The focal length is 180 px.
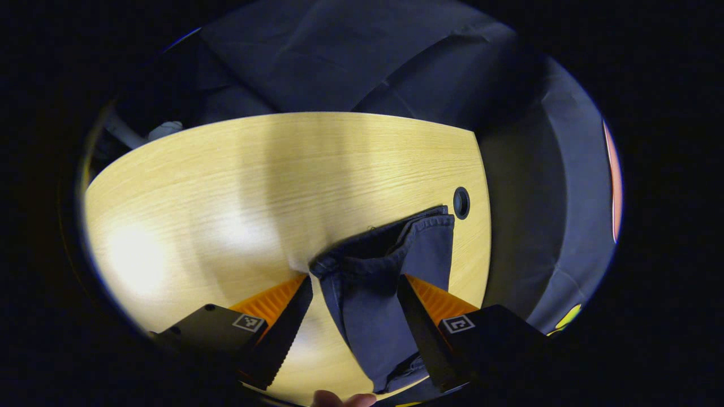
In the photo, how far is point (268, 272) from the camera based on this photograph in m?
0.133

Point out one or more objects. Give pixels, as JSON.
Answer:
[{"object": "cuffs", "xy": [390, 249]}]

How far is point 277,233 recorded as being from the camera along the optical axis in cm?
14.0

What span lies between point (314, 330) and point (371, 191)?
0.187 metres

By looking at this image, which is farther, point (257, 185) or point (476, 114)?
point (476, 114)

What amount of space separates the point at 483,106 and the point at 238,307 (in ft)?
1.691

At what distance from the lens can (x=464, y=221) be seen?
0.910 ft

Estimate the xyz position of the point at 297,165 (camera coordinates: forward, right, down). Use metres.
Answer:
(0.151, -0.056, -0.042)

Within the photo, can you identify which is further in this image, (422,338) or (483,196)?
(483,196)

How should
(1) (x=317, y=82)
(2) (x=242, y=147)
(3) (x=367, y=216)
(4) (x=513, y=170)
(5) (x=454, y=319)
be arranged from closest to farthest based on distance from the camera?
(5) (x=454, y=319), (2) (x=242, y=147), (3) (x=367, y=216), (4) (x=513, y=170), (1) (x=317, y=82)

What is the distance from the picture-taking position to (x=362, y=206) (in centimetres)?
18.0

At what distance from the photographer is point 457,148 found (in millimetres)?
278

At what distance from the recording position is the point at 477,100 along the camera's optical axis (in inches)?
10.79

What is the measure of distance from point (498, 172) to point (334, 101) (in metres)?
0.449

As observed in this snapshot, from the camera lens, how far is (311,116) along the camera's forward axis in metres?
0.157

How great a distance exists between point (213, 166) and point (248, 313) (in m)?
0.132

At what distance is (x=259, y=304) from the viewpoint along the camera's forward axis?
0.086m

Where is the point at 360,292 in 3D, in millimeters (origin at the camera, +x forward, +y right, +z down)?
(157, 0, 93)
